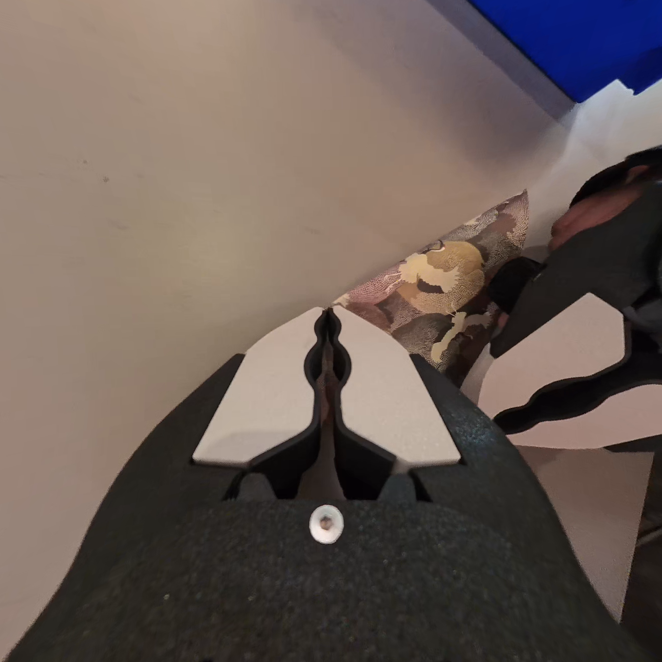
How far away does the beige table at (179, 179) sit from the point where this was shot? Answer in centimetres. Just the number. 13.6
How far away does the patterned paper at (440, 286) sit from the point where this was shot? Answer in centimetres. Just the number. 14.8
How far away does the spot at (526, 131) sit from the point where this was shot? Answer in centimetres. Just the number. 20.8
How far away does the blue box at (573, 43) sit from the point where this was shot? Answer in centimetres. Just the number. 19.8
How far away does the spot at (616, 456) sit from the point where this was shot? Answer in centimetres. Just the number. 19.5
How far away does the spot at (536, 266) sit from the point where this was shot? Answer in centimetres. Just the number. 12.5
